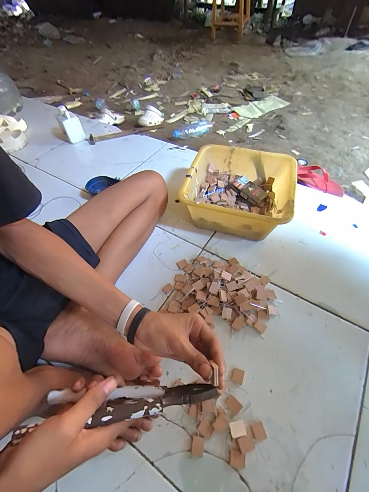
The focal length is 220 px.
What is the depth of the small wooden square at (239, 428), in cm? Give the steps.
Endpoints: (235, 421), (240, 437)
Physical size ≈ 2.8 cm
Apparent size = √((240 − 235)² + (437 − 421)²) = 17 px
Depth = focal length × physical size ÷ apparent size = 220 × 2.8 ÷ 17 = 36.2 cm
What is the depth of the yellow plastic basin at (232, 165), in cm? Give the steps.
Endpoints: (178, 192), (296, 192)
Physical size ≈ 33.3 cm
Apparent size = 296 − 178 = 118 px
Depth = focal length × physical size ÷ apparent size = 220 × 33.3 ÷ 118 = 62.1 cm
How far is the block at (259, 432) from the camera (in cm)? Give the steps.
Endpoints: (255, 421), (261, 441)
Physical size ≈ 3.6 cm
Apparent size = √((261 − 255)² + (441 − 421)²) = 21 px
Depth = focal length × physical size ÷ apparent size = 220 × 3.6 ÷ 21 = 37.7 cm
